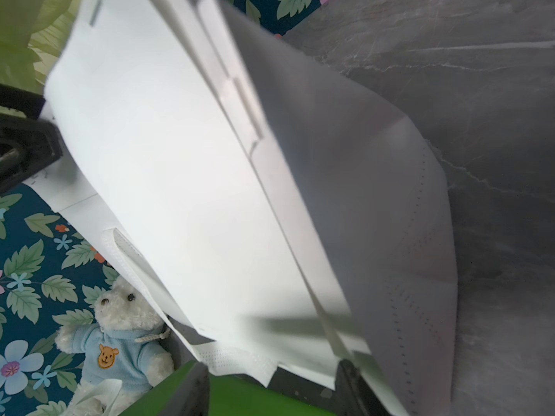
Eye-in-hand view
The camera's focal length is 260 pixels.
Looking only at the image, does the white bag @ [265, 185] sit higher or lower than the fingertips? Higher
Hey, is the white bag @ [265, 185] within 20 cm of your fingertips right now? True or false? True
